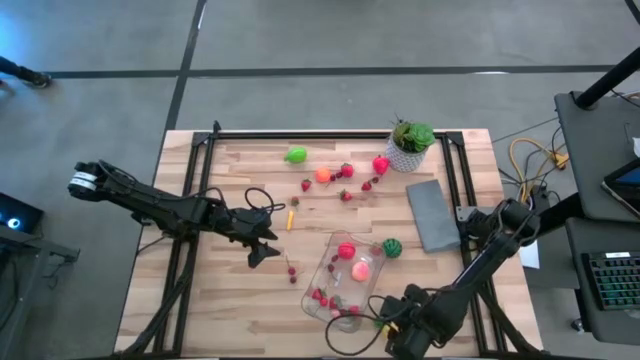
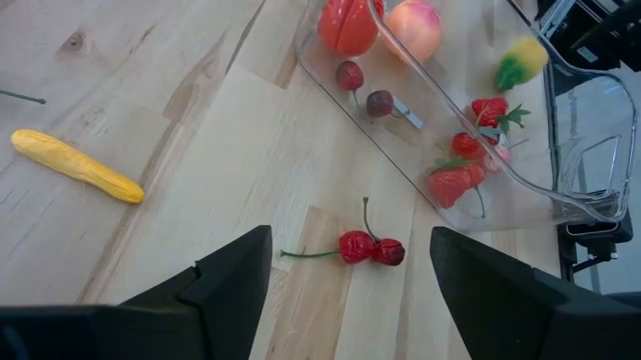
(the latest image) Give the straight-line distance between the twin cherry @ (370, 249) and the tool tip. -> about 11.4 cm
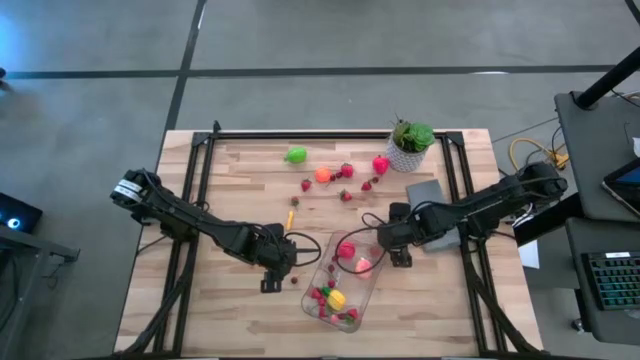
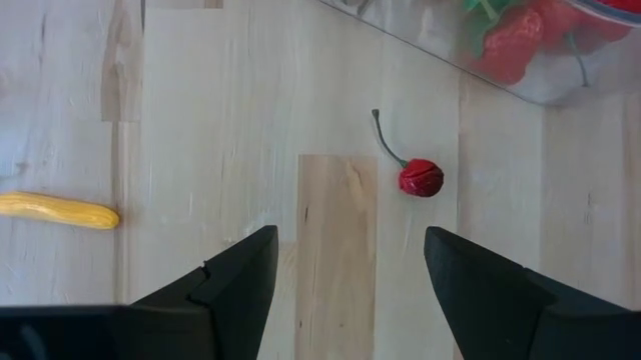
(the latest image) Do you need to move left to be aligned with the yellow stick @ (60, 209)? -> yes
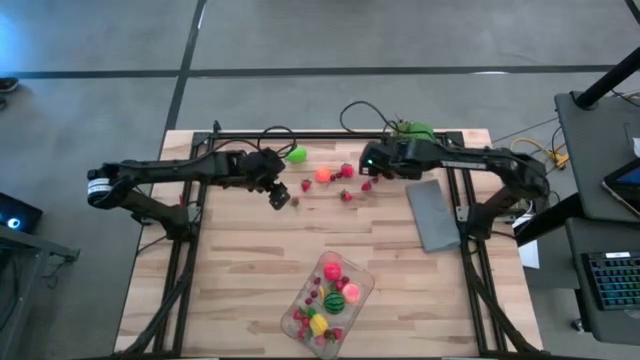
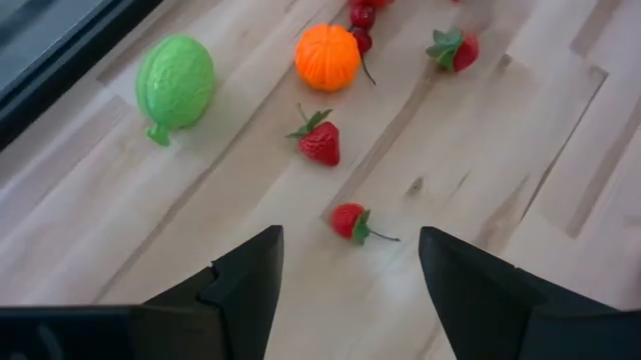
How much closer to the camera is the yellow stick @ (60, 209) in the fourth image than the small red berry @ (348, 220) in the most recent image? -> 6.8 cm
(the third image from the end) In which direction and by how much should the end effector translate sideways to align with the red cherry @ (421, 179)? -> 3.9 cm to the right
